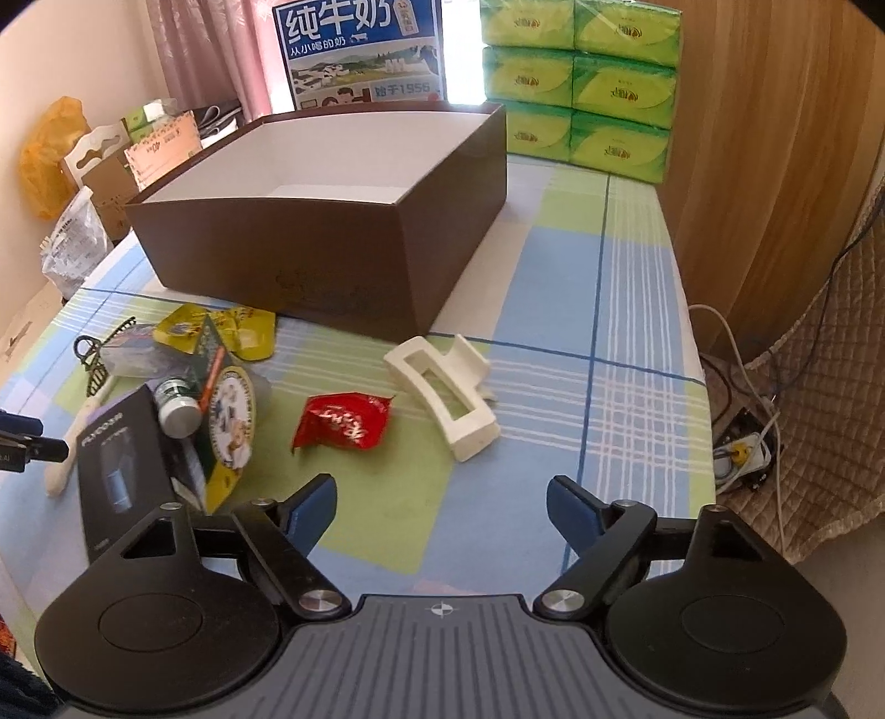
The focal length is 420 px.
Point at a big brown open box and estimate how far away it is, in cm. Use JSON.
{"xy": [331, 220], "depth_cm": 24.1}
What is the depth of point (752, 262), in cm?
59.6
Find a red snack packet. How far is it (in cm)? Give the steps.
Position in the image: (343, 423)
Endpoints: (341, 393), (341, 448)
Apparent span = 448 - 393 = 55 px
True span ≈ 3.4 cm
Distance from the camera = focal length × true span / apparent span = 420 × 3.4 / 55 = 26.0 cm
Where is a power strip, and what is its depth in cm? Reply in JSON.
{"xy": [742, 453], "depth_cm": 47.2}
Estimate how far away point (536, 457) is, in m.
0.25
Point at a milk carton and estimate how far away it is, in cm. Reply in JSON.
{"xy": [360, 56], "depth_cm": 42.5}
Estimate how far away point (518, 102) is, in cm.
46.7
